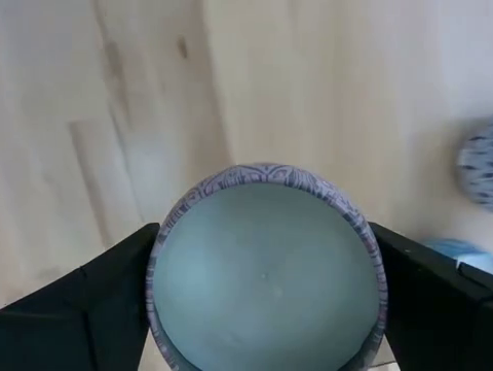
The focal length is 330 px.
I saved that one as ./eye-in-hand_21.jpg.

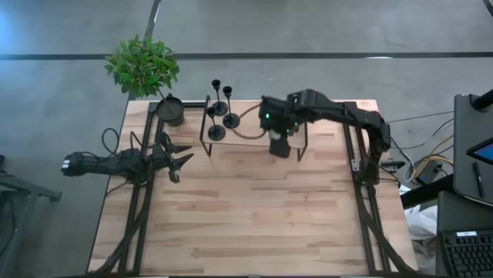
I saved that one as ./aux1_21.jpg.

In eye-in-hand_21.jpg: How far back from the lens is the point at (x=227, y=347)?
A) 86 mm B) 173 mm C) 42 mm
A
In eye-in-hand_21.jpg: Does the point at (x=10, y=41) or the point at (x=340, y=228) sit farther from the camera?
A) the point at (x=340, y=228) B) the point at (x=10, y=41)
B
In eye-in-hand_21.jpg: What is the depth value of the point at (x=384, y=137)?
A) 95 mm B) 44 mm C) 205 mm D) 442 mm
C
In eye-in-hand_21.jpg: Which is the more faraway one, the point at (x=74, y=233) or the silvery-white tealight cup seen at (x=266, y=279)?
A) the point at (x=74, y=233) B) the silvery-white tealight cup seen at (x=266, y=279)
A
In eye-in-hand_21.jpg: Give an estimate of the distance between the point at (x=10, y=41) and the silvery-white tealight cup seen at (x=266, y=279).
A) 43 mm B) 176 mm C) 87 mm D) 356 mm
D
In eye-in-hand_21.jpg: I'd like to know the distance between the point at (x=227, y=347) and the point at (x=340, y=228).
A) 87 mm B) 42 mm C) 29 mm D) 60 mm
B
